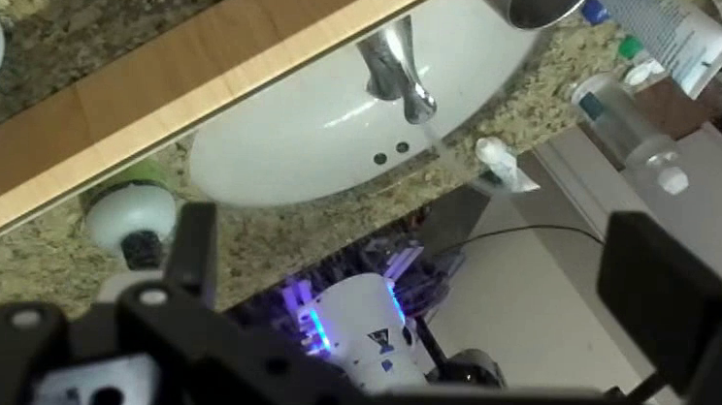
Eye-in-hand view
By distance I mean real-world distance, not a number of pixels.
How far is the spot at 215,336 located from the spot at 610,8?
Best guess: 714 mm.
If I'm looking through this camera, how far away is the spot at 219,23?
Approximately 418 mm.
I'd like to know which is nearer the camera: the spot at 226,242 or the spot at 41,201.
Closer: the spot at 41,201
What's the z-distance of the spot at 296,390 from the camera?
About 87 mm.
depth of the spot at 253,358
The camera is 92 mm from the spot at 253,358.
does the camera sit more than 180 mm from the spot at 215,336
no
What's the camera depth reading for the spot at 610,8?
Its depth is about 726 mm.
Report the point-to-point distance between the spot at 226,242 and the spot at 219,23.
Just about 449 mm.
